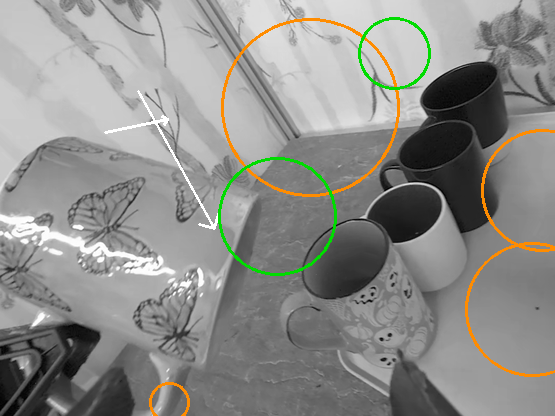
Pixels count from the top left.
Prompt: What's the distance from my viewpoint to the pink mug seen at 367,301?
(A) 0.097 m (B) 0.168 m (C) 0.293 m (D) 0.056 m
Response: (C)

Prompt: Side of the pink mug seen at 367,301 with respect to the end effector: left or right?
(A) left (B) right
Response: (B)

